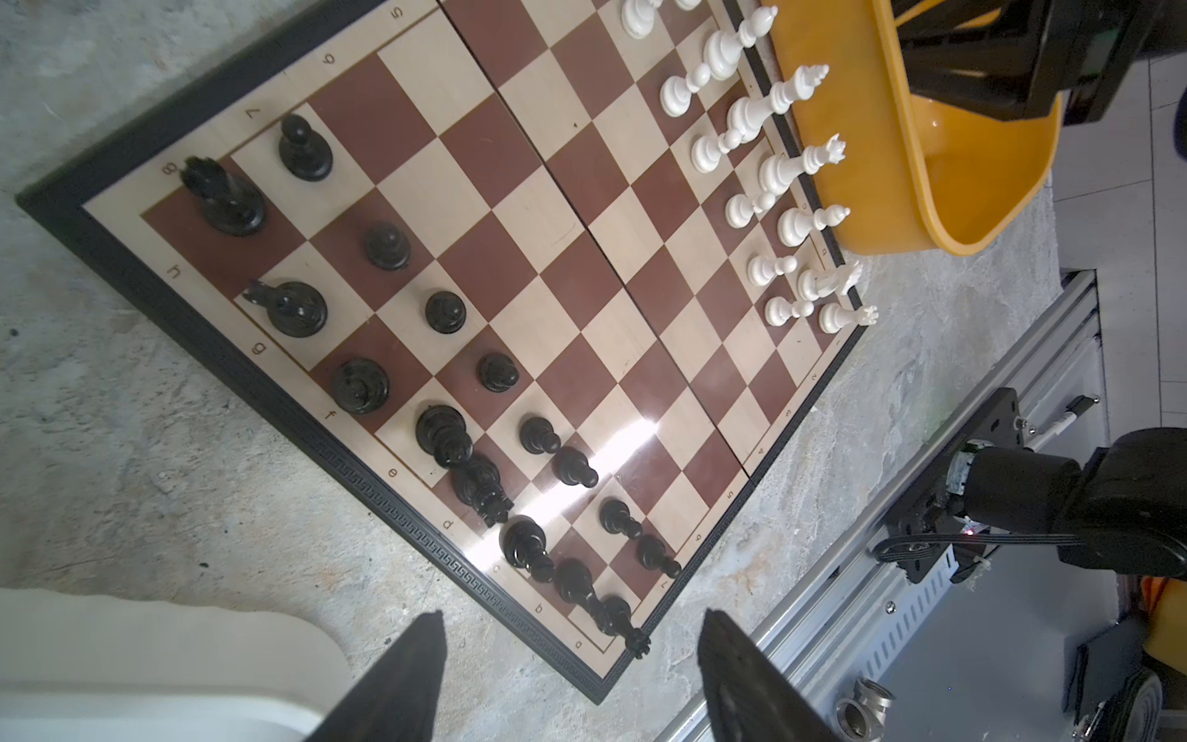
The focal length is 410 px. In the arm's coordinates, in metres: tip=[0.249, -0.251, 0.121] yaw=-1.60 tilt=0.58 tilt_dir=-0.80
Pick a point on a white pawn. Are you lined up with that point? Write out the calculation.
White pawn: pixel (677, 88)
Where the gripper would land: (475, 505)
Gap right in the picture ≈ 0.097 m
Gap up in the picture ≈ 0.182 m
Picture right, in the arm's axes = (cos(yaw), sin(yaw)) = (cos(-1.60), sin(-1.60)) = (-0.029, -1.000)
Picture up, in the arm's axes = (-sin(yaw), cos(yaw)) = (1.000, -0.029)
Move = gap right * picture right + gap up * picture up = 0.097 * (-0.029, -1.000) + 0.182 * (1.000, -0.029) = (0.179, -0.102) m
Target = tip + move = (0.249, -0.251) + (0.179, -0.102) = (0.428, -0.353) m
Distance to move = sqrt(0.179^2 + (-0.102)^2) = 0.206 m
Lined up (within 0.02 m)? 0.206 >= 0.02, so no
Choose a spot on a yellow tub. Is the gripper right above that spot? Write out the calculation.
Yellow tub: pixel (941, 171)
Where the gripper would land: (475, 505)
Gap right in the picture ≈ 0.354 m
Gap up in the picture ≈ 0.195 m
Picture right, in the arm's axes = (cos(yaw), sin(yaw)) = (cos(-1.60), sin(-1.60)) = (-0.029, -1.000)
Picture up, in the arm's axes = (-sin(yaw), cos(yaw)) = (1.000, -0.029)
Move = gap right * picture right + gap up * picture up = 0.354 * (-0.029, -1.000) + 0.195 * (1.000, -0.029) = (0.185, -0.360) m
Target = tip + move = (0.249, -0.251) + (0.185, -0.360) = (0.434, -0.611) m
Distance to move = sqrt(0.185^2 + (-0.360)^2) = 0.405 m
Lined up (within 0.02 m)? 0.405 >= 0.02, so no
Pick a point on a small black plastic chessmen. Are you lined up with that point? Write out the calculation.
Small black plastic chessmen: pixel (294, 305)
Where the gripper would land: (475, 505)
Gap right in the picture ≈ -0.062 m
Gap up in the picture ≈ 0.077 m
Picture right, in the arm's axes = (cos(yaw), sin(yaw)) = (cos(-1.60), sin(-1.60)) = (-0.029, -1.000)
Picture up, in the arm's axes = (-sin(yaw), cos(yaw)) = (1.000, -0.029)
Move = gap right * picture right + gap up * picture up = -0.062 * (-0.029, -1.000) + 0.077 * (1.000, -0.029) = (0.079, 0.060) m
Target = tip + move = (0.249, -0.251) + (0.079, 0.060) = (0.328, -0.191) m
Distance to move = sqrt(0.079^2 + 0.060^2) = 0.099 m
Lined up (within 0.02 m)? 0.099 >= 0.02, so no
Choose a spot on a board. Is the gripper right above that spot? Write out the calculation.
Board: pixel (488, 117)
Where the gripper would land: (475, 505)
Gap right in the picture ≈ 0.007 m
Gap up in the picture ≈ 0.153 m
Picture right, in the arm's axes = (cos(yaw), sin(yaw)) = (cos(-1.60), sin(-1.60)) = (-0.029, -1.000)
Picture up, in the arm's axes = (-sin(yaw), cos(yaw)) = (1.000, -0.029)
Move = gap right * picture right + gap up * picture up = 0.007 * (-0.029, -1.000) + 0.153 * (1.000, -0.029) = (0.153, -0.011) m
Target = tip + move = (0.249, -0.251) + (0.153, -0.011) = (0.402, -0.262) m
Distance to move = sqrt(0.153^2 + (-0.011)^2) = 0.153 m
Lined up (within 0.02 m)? 0.153 >= 0.02, so no
